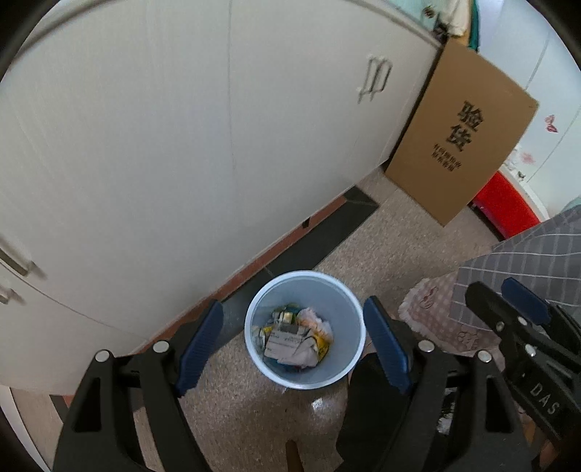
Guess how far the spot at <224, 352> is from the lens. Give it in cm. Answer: Around 58.6 centimeters
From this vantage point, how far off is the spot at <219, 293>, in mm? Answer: Around 655 millimeters
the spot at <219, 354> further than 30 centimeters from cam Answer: Yes
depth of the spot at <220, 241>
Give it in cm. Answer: Around 46.3 centimeters
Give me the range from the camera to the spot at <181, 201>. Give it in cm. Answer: Around 29.7 centimeters
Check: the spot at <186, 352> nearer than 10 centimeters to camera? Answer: Yes
